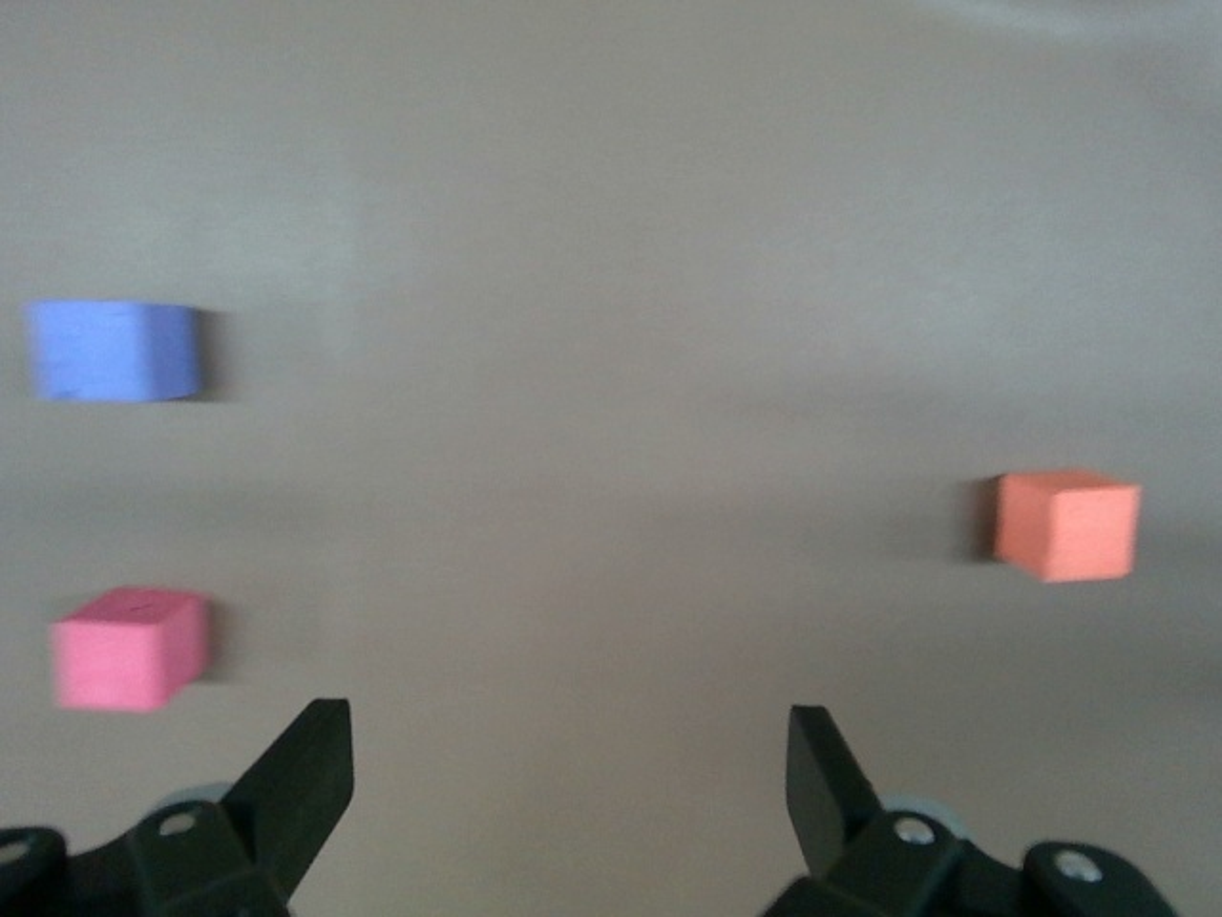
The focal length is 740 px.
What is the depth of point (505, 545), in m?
0.530
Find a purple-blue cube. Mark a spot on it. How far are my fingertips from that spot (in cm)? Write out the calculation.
Where the fingertips would meet: at (570, 746), depth ~ 16.4 cm
Purple-blue cube: at (115, 352), depth ~ 43.3 cm
Forward = object depth - fingertip depth = 43.3 - 16.4 = 26.9 cm
Right of the fingertips ~ -28.6 cm
Down from the fingertips ~ -13.0 cm
Distance = sqrt(forward**2 + right**2 + down**2) = sqrt(26.9**2 + (-28.6)**2 + (-13.0)**2) = 41.4 cm
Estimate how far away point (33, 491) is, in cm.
50.3
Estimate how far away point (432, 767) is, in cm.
55.9
